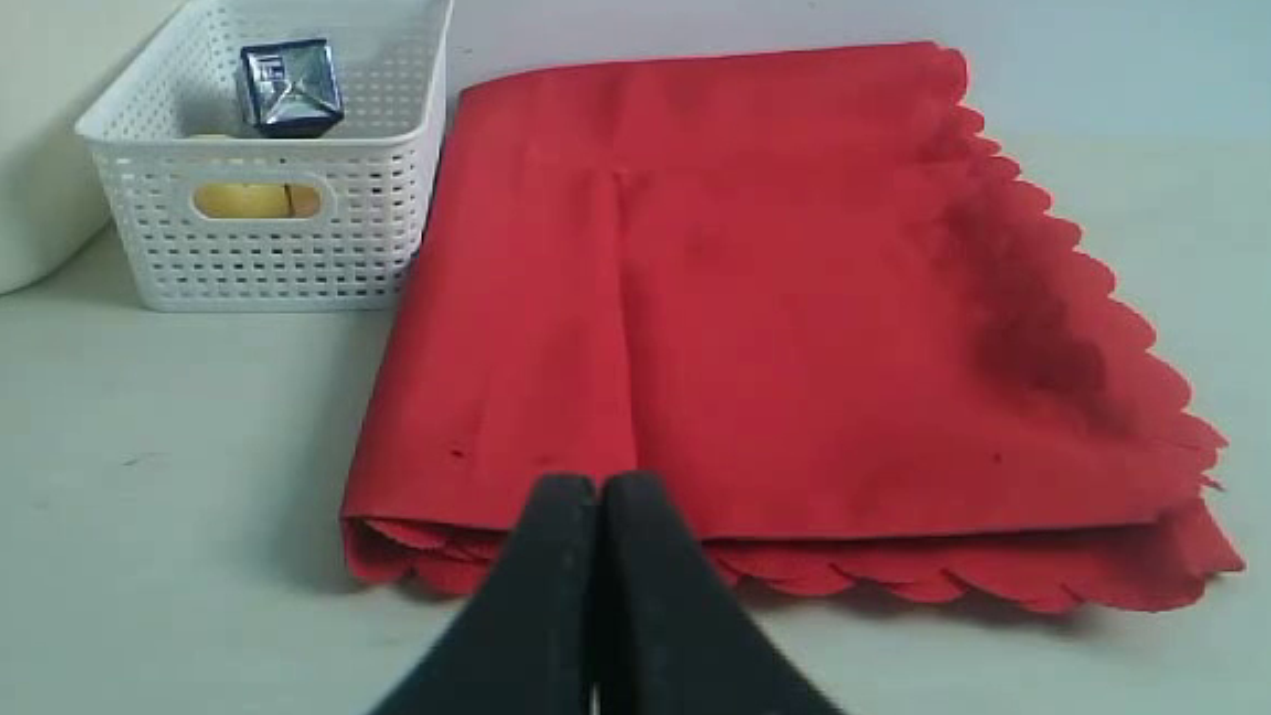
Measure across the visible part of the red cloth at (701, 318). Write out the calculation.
Actual span: about 30.6 cm
Edge pixels: (402, 308), (1150, 333)
Span in the image = sqrt((1150 - 402)^2 + (333 - 308)^2) = 748 px
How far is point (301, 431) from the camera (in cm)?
42.4
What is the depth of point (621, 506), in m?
0.106
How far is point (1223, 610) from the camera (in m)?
0.353
